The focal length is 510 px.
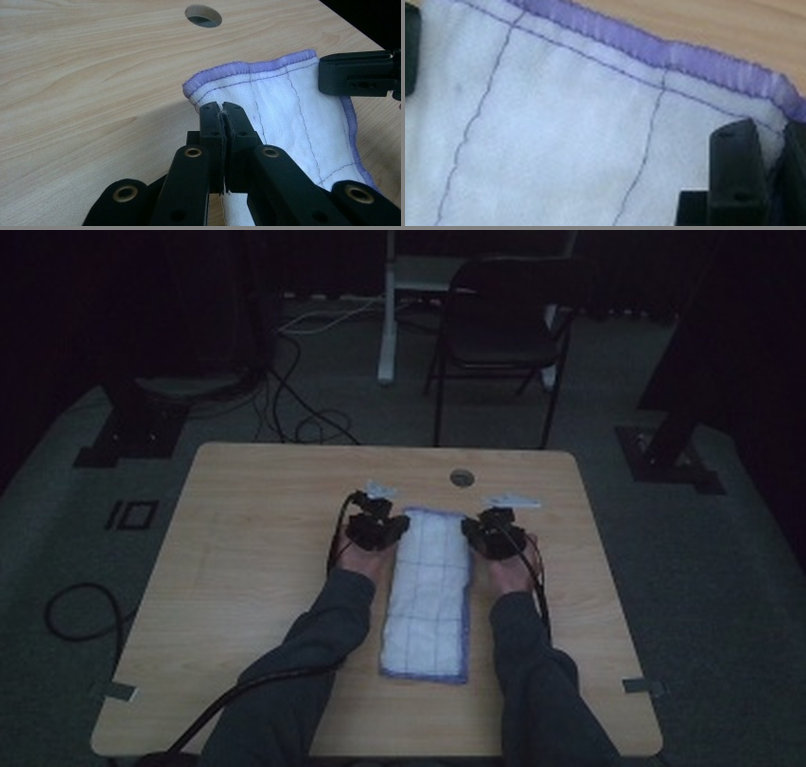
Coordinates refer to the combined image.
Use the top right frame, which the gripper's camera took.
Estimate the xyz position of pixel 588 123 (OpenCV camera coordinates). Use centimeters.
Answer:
(-0.3, 0.2, 11.5)

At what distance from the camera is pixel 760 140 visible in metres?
0.09

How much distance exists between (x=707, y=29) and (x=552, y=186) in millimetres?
127

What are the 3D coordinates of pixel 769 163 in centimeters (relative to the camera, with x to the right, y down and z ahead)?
(3.1, 0.9, 9.3)

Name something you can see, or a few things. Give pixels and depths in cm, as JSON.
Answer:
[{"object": "cloth", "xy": [573, 154], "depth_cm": 11.5}]

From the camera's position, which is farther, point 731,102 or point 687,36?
point 687,36

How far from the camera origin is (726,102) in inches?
3.82

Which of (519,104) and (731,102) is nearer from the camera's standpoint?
(731,102)

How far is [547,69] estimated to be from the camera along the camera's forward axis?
12.4 centimetres

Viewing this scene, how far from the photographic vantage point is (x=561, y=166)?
0.380 ft

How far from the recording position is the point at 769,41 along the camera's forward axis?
8.04 inches

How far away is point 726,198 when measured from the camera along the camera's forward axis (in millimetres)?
73

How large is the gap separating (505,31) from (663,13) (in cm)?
11.7

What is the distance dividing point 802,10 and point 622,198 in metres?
0.14

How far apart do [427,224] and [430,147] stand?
18 mm

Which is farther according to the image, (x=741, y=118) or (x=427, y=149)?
(x=427, y=149)

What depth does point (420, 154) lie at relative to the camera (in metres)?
0.13

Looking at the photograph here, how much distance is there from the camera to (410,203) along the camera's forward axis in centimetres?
13.1
